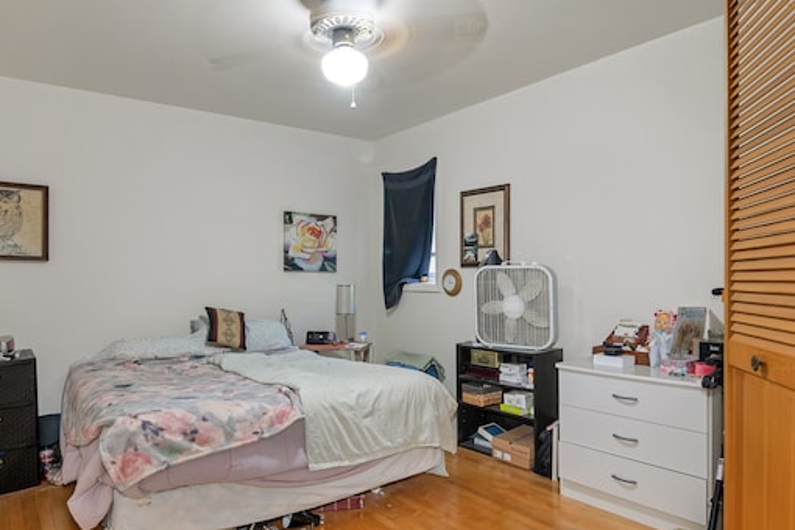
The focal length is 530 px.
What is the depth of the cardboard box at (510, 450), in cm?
344.3
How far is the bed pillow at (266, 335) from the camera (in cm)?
399.1
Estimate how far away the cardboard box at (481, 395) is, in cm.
362.9
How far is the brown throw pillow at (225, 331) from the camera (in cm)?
385.2
